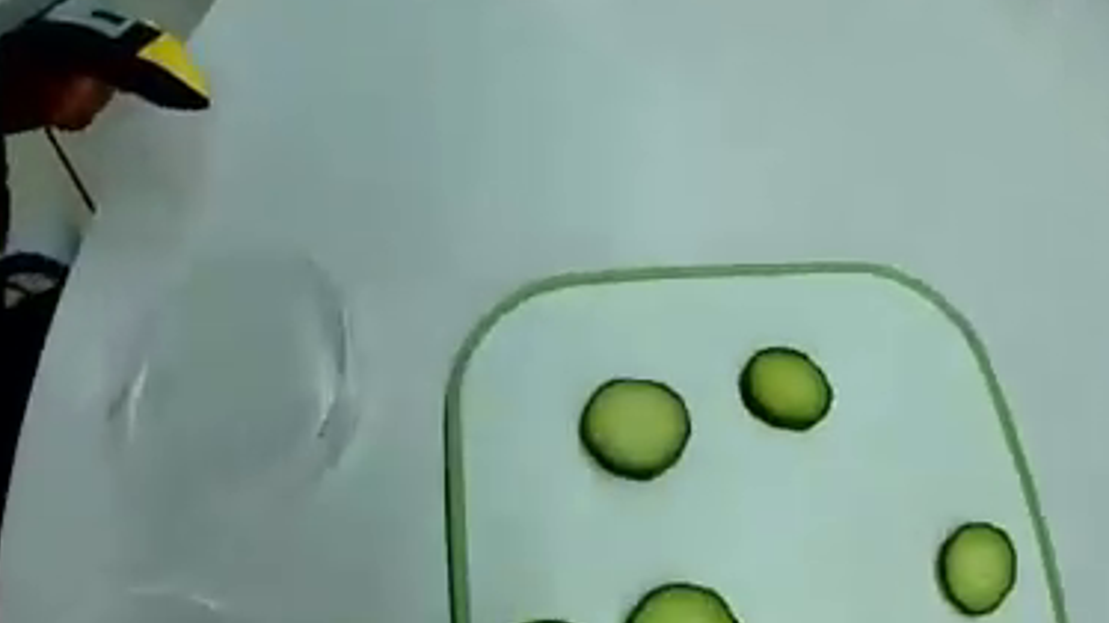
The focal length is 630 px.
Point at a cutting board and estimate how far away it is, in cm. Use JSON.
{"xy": [819, 529], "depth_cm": 17.9}
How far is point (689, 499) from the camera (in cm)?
18.5
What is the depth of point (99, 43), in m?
0.21
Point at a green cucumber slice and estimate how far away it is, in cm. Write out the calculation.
Location: (633, 425)
Endpoints: (579, 430), (689, 430)
Size in pixels = 689 - 579 = 110 px
Actual size: about 3.4 cm
Distance = focal length * actual size / size in pixels = 630 * 3.4 / 110 = 19.5 cm
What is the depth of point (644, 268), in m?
0.23
